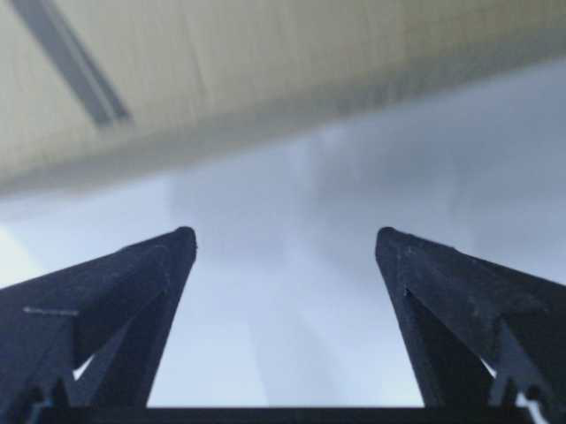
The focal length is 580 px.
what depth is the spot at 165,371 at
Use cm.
Approx. 26.8 cm
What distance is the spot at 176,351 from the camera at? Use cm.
Approx. 26.6 cm
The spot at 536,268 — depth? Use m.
Approx. 0.247 m
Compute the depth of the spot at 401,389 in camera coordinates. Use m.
Approx. 0.258 m
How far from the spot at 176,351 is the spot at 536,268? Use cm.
Approx. 16.4 cm
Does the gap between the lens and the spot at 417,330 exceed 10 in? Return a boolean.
False
